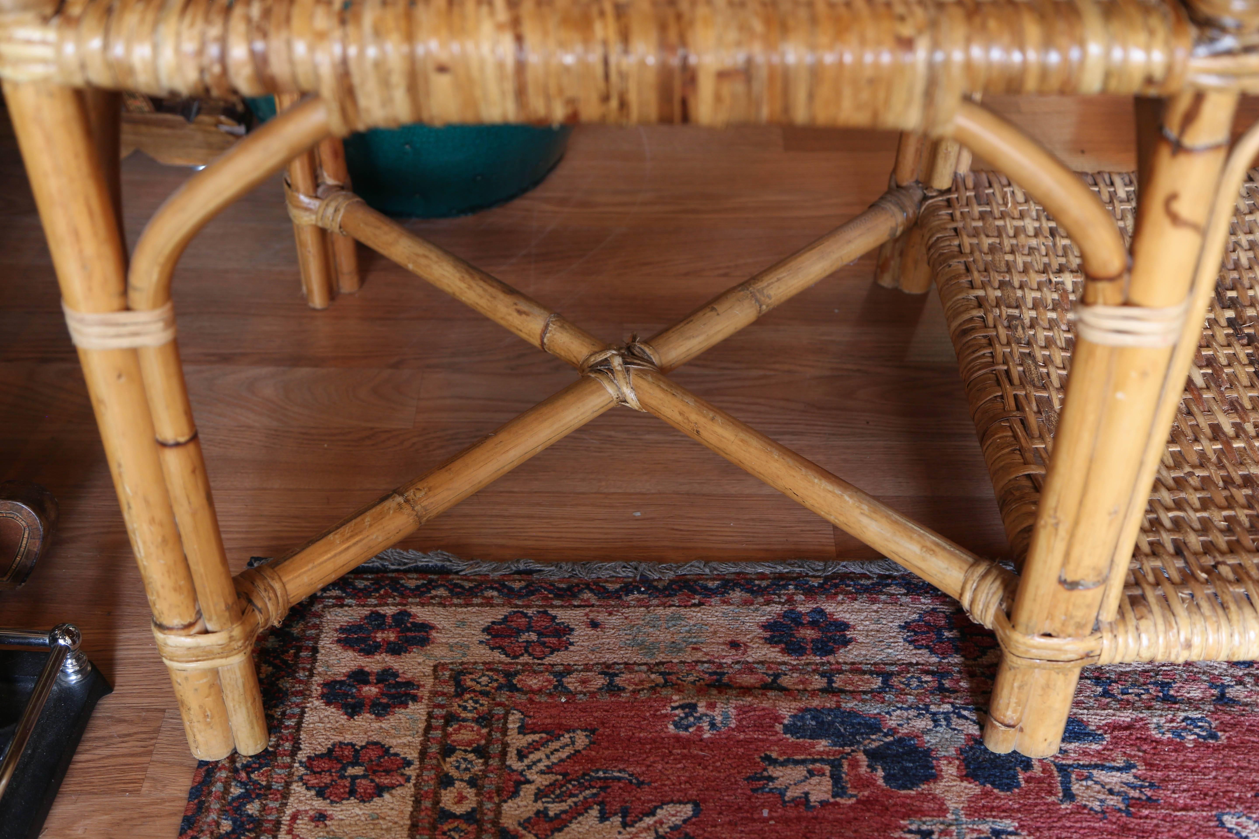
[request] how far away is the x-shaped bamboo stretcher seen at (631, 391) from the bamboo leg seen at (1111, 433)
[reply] about 13.6 inches
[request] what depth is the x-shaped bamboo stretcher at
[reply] about 44.3 inches
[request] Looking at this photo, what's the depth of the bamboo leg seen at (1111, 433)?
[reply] about 35.0 inches
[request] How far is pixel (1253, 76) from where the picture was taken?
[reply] about 31.6 inches
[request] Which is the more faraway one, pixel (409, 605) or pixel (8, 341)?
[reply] pixel (8, 341)
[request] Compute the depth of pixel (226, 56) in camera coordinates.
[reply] about 32.0 inches
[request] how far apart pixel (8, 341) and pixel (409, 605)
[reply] about 17.9 inches
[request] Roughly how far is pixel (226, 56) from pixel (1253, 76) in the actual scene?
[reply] about 19.2 inches
